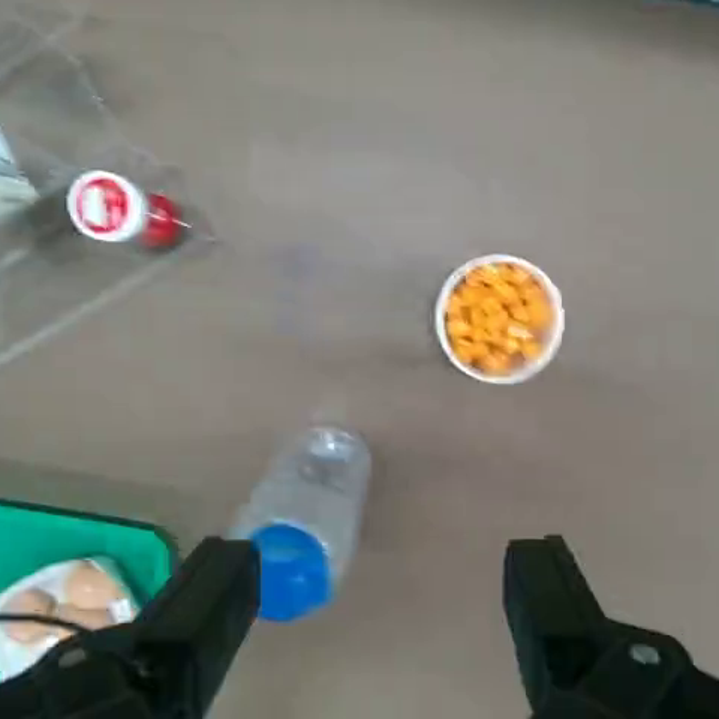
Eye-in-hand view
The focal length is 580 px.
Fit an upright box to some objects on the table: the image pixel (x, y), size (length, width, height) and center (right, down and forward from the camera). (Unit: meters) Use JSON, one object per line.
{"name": "clear plastic container", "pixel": [303, 519], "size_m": [0.077, 0.069, 0.249], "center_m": [-0.036, 0.110, 0.499]}

